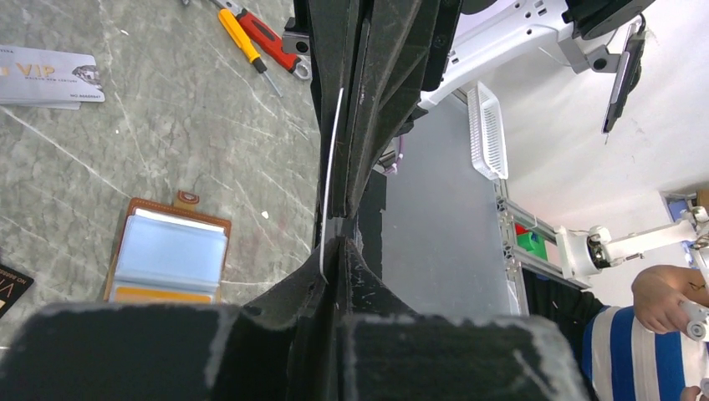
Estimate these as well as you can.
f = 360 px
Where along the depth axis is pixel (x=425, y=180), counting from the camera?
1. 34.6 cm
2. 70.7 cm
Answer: 2. 70.7 cm
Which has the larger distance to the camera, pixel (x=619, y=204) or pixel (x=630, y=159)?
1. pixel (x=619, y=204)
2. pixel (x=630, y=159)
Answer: 1. pixel (x=619, y=204)
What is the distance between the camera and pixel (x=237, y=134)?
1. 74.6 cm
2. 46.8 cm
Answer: 2. 46.8 cm
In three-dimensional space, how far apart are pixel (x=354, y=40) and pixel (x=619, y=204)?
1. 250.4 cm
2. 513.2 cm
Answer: 1. 250.4 cm
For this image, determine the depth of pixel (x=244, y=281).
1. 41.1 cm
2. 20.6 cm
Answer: 1. 41.1 cm
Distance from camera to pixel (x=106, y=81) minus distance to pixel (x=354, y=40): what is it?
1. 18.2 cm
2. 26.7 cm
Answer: 2. 26.7 cm
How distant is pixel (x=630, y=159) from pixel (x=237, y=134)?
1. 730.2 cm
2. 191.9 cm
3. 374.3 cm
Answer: 2. 191.9 cm
